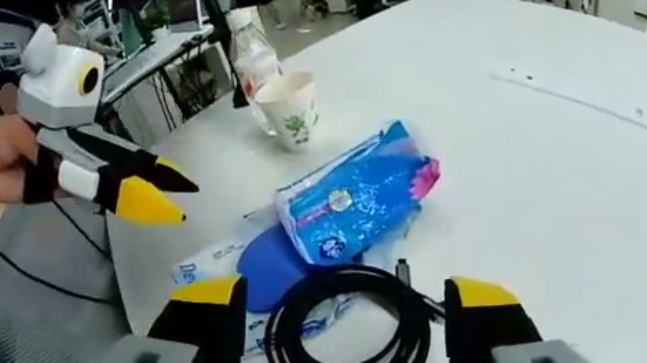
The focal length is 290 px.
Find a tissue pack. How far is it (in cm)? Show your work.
Pixel: (353, 189)
Edges: (291, 240), (429, 156)
Apparent size = √((429 - 291)² + (240 - 156)²) = 162 px
Real size ≈ 13.3 cm
Distance from the camera = focal length × real size / apparent size = 290 × 13.3 / 162 = 23.8 cm
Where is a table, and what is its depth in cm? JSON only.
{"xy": [573, 211], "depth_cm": 19.6}
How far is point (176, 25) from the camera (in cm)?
61.6
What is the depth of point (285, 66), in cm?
62.8
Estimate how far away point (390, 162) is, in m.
0.25
